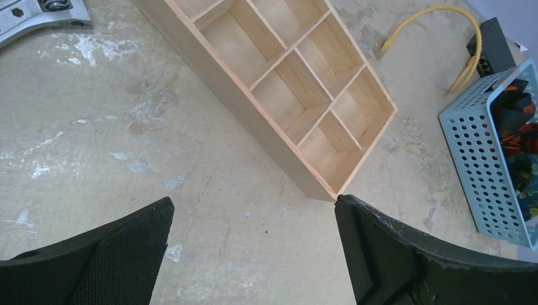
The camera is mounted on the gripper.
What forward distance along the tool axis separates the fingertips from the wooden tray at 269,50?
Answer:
21.4 centimeters.
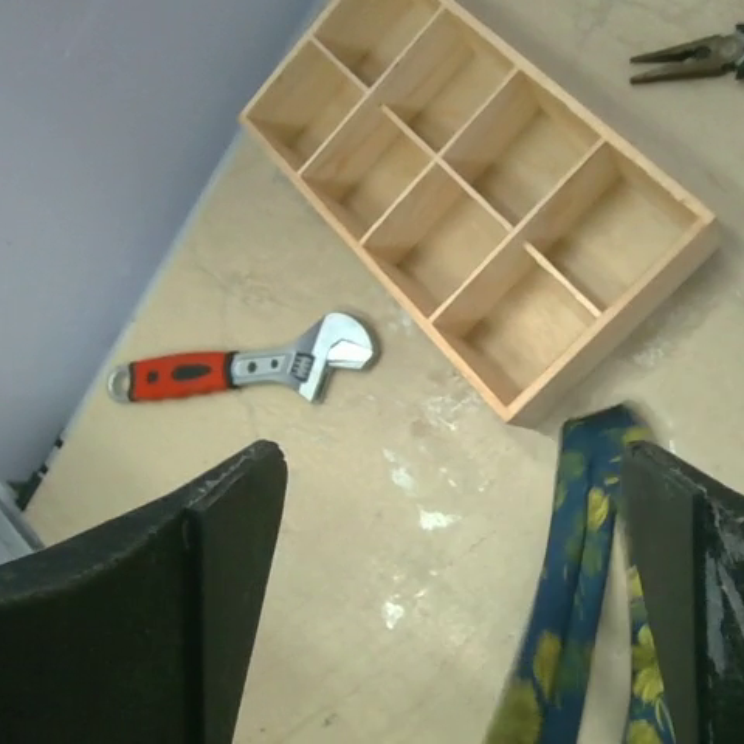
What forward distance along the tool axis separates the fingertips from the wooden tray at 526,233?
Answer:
23.7 centimeters.
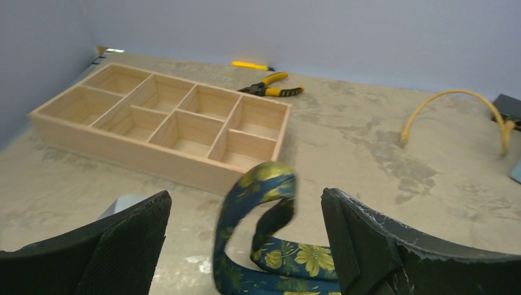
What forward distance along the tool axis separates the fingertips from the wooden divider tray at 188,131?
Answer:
19.5 centimeters.
